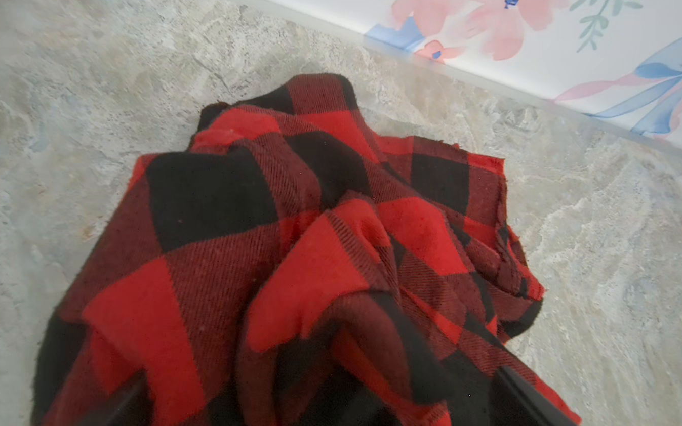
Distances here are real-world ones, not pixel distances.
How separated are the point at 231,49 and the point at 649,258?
41.9cm

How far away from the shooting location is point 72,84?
0.180 metres

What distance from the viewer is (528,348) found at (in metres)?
0.260

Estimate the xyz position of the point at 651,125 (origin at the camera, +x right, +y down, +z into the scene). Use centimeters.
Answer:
(38.5, -10.4, 43.4)

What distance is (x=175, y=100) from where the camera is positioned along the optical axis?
201 millimetres

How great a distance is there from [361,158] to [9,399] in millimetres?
181

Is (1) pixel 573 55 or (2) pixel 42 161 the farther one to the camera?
(1) pixel 573 55

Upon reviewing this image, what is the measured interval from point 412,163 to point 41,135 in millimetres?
209

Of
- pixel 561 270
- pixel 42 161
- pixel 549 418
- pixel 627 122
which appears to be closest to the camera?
pixel 549 418

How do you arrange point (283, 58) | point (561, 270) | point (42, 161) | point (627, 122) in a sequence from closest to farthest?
point (42, 161) → point (283, 58) → point (561, 270) → point (627, 122)

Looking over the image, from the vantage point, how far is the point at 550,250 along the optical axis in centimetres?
29.6

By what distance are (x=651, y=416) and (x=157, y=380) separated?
0.372m

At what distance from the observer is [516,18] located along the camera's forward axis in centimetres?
28.9

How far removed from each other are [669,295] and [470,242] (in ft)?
0.969

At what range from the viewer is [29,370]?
148 mm

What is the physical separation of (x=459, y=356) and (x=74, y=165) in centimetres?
20.7

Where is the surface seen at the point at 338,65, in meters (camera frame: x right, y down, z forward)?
(-0.003, -0.108, 0.257)

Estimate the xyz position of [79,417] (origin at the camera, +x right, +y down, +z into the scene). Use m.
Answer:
(-0.061, 0.044, 0.080)

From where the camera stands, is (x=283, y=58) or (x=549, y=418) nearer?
(x=549, y=418)

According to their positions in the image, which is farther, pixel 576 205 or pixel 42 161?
pixel 576 205

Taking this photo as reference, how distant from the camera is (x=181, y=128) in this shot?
0.198m

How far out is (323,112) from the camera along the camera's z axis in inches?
7.31

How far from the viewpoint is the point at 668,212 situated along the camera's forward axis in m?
0.384
